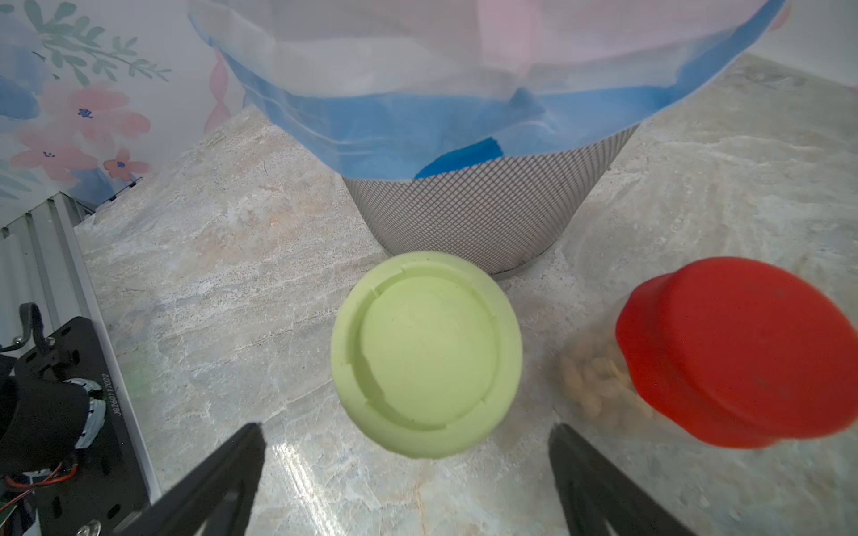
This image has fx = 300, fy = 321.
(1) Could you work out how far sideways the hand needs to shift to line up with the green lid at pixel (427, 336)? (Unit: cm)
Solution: My estimate is 0.6 cm to the right.
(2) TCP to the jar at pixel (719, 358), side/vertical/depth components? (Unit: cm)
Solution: Shift 11.7 cm to the right, 0.8 cm up and 2.7 cm forward.
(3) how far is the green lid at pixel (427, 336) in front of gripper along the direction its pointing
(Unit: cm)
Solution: Looks like 4.2 cm.
